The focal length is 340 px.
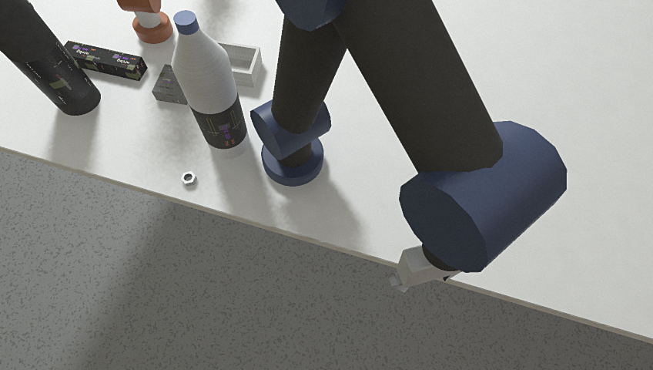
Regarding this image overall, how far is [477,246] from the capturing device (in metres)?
0.27

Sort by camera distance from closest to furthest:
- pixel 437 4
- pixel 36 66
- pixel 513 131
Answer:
pixel 513 131
pixel 36 66
pixel 437 4

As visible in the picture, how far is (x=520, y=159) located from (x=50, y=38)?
78.6 centimetres

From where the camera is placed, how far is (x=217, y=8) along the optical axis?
3.039 feet

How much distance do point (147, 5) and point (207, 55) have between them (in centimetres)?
40.9

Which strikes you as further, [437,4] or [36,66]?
[437,4]

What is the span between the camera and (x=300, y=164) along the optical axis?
27.06 inches

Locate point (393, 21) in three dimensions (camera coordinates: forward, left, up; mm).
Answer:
(252, -49, 120)

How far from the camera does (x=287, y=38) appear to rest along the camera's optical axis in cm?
35.7

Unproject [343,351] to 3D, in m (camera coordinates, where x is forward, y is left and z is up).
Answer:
(1.383, -0.067, -0.674)

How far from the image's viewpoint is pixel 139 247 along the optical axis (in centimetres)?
151.5

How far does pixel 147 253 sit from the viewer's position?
4.939 feet

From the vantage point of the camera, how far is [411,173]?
29.15 inches

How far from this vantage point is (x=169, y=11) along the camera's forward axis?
0.91m

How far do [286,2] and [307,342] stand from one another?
1.36 meters

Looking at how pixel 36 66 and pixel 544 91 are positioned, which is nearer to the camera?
pixel 36 66

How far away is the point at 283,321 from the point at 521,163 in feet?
4.34

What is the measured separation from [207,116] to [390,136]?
39.8 cm

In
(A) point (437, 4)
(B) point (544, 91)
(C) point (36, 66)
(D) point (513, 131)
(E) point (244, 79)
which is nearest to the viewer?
(D) point (513, 131)

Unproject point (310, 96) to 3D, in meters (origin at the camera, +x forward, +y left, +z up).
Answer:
(0.446, 0.021, 0.116)

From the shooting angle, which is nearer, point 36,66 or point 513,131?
point 513,131

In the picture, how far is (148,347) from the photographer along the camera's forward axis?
1.35m

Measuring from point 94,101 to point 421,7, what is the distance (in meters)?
0.77
